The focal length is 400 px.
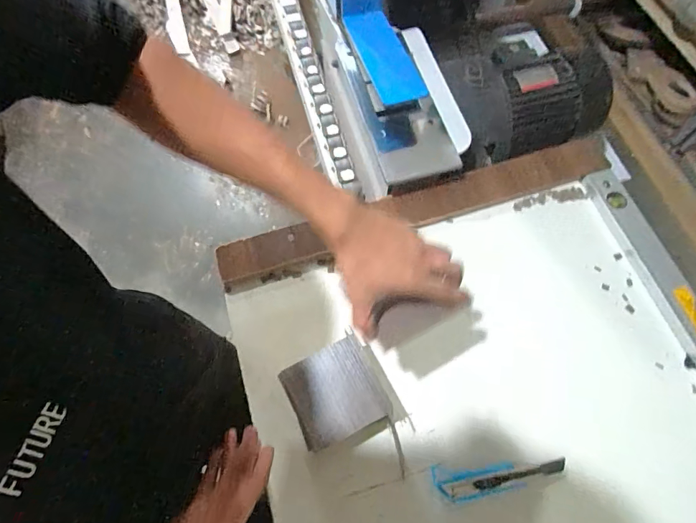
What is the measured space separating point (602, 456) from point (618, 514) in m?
0.07

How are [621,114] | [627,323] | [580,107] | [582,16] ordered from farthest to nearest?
[582,16]
[621,114]
[580,107]
[627,323]

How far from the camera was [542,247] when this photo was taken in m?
0.70

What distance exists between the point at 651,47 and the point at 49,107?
2754mm

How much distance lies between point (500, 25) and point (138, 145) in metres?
1.52

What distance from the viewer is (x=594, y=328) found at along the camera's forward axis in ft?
2.12

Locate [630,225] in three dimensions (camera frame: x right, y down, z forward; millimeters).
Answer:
(475, -61, 683)

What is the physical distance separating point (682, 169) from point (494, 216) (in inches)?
59.44

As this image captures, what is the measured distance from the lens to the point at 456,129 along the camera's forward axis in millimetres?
716

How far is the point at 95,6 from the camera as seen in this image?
1.058 feet

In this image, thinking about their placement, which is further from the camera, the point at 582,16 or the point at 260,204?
the point at 582,16

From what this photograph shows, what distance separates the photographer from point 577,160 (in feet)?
2.39

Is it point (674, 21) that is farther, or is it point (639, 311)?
point (674, 21)

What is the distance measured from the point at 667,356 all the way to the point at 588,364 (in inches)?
4.59

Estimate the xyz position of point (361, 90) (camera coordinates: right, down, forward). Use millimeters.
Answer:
(27, -339, 799)

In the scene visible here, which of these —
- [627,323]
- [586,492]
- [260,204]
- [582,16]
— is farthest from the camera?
[582,16]

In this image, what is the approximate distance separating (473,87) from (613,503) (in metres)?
0.72

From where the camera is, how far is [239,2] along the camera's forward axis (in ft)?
6.55

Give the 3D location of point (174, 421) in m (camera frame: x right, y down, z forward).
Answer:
(-0.197, 0.180, 0.454)

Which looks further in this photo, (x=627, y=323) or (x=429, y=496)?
(x=627, y=323)

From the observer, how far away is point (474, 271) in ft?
2.24

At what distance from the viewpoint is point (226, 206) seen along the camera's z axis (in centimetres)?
162.5

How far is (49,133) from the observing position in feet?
5.83
